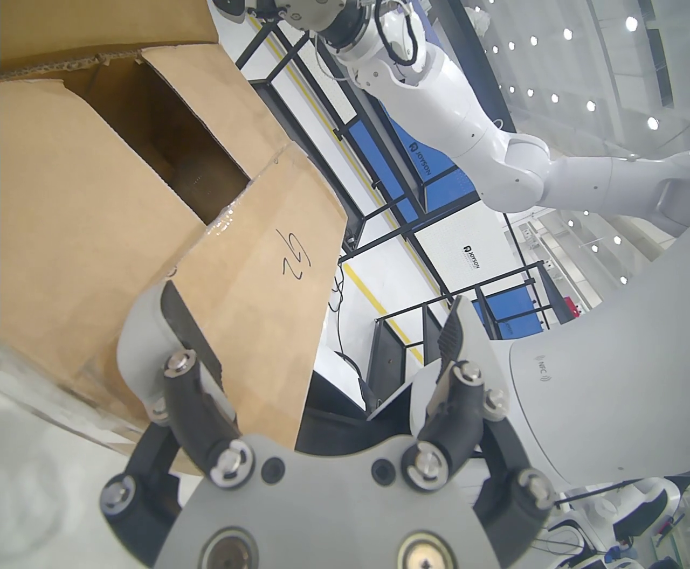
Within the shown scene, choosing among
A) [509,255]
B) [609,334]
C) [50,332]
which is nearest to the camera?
[50,332]

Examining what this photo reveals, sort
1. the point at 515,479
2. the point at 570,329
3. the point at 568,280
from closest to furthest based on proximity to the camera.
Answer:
the point at 515,479 < the point at 570,329 < the point at 568,280

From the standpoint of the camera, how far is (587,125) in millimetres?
4358

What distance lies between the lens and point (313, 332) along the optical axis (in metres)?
0.209

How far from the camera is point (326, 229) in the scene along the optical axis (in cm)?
29.0

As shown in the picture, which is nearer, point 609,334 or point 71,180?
point 71,180

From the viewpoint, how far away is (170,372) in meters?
0.073

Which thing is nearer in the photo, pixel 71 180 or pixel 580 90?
pixel 71 180

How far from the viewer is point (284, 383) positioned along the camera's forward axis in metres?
0.166

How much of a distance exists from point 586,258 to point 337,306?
4270 mm

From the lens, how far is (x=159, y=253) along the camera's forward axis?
13.1 centimetres

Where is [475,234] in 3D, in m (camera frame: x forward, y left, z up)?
(2.991, -1.716, 0.641)

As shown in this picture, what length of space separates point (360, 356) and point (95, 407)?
1633 mm

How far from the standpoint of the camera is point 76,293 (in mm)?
98

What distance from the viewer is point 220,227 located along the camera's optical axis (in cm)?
16.5

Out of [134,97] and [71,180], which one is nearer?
[71,180]

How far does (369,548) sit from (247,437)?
0.035 metres

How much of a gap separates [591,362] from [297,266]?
37.8cm

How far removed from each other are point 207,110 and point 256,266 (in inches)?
5.32

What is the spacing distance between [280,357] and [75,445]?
0.620ft

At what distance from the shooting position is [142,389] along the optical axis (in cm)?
7.7

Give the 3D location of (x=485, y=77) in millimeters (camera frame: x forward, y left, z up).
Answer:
(680, -438, 594)

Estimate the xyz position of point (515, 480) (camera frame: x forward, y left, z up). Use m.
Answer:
(0.063, -0.048, -0.050)
